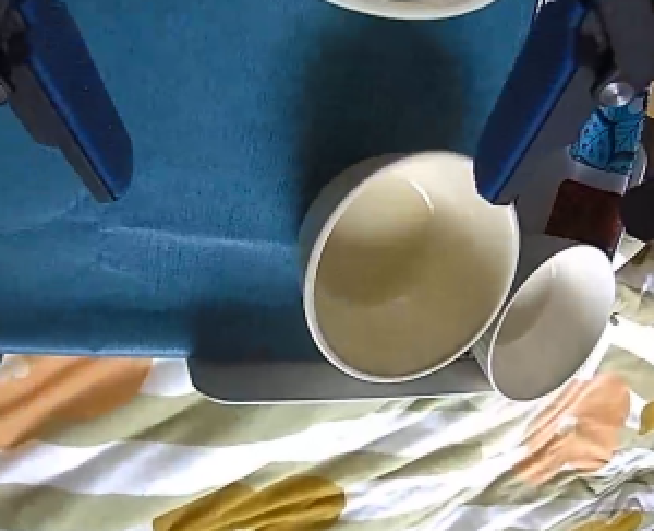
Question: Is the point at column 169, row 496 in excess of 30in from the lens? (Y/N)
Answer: N

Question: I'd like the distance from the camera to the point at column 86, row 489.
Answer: Approximately 17.5in

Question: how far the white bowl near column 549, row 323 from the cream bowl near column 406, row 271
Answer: Approximately 5.6in

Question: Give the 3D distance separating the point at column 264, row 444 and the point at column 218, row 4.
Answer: Approximately 17.4in

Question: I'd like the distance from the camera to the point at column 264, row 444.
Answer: Approximately 20.0in

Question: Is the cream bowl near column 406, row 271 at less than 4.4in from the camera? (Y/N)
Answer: N

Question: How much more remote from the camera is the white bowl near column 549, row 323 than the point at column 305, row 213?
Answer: Approximately 3.4in

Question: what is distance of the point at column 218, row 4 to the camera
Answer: Approximately 7.8in

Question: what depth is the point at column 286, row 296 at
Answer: Approximately 10.4in

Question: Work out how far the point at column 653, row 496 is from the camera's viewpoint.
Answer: Approximately 34.4in

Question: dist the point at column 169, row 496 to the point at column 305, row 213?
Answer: Approximately 15.9in

